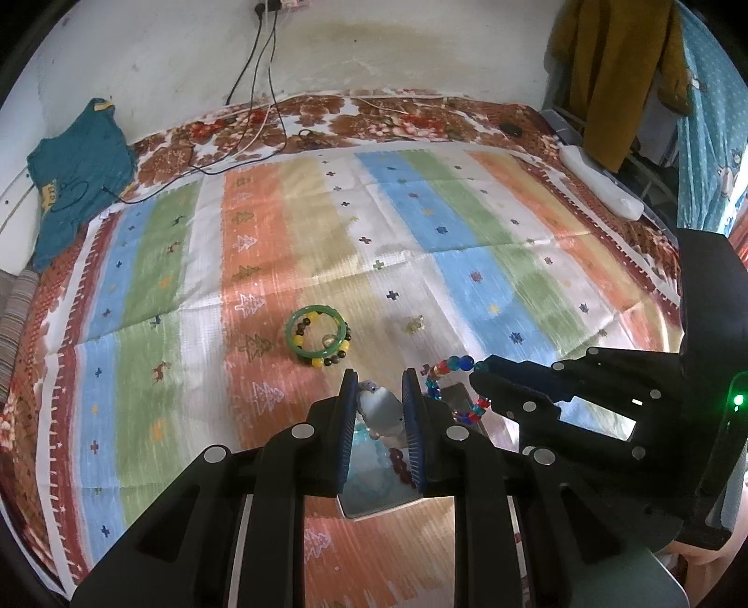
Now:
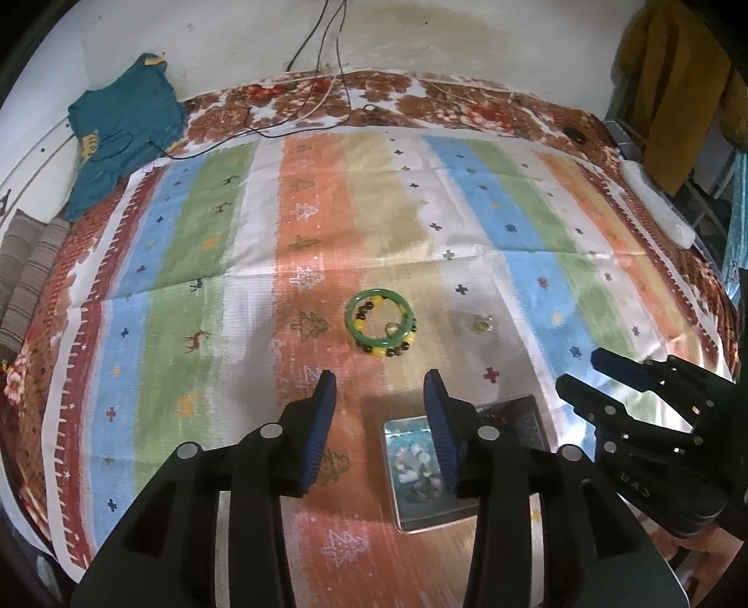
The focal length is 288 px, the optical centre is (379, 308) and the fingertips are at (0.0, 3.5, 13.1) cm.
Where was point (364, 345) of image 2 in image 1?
[305, 358]
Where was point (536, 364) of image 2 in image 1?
[474, 355]
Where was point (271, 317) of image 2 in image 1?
[222, 343]
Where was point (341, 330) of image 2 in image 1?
[283, 347]
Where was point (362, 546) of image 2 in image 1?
[325, 542]
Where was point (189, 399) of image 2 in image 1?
[159, 425]
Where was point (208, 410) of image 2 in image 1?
[176, 433]
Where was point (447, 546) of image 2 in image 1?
[406, 537]
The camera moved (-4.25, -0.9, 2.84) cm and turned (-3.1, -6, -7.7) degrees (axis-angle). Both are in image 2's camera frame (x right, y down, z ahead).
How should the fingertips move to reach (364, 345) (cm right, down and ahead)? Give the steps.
Match in image 1: (305, 358)
Lens distortion: too large to triangulate
Estimated depth ≈ 30.6 cm
Right of the camera = (x − centre x) × depth / focal length = (364 − 379) × 30.6 / 288 = -1.6 cm
Down from the camera = (y − centre y) × depth / focal length = (345 − 308) × 30.6 / 288 = 3.9 cm
Offset = (right, down, depth) − fingertips = (-1.6, 3.9, 30.6) − (0.0, 3.5, 13.1) = (-1.6, 0.4, 17.5) cm
Would the fingertips close on that exact spot? no
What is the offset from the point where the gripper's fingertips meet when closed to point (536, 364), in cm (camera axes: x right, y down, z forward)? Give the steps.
Match in image 1: (474, 355)
Lens distortion: too large to triangulate
Estimated depth ≈ 30.7 cm
Right of the camera ≈ 19.1 cm
Down from the camera ≈ 6.7 cm
Offset = (right, down, depth) − fingertips = (19.1, 6.7, 30.7) − (0.0, 3.5, 13.1) = (19.1, 3.2, 17.6) cm
Would the fingertips close on that exact spot? no
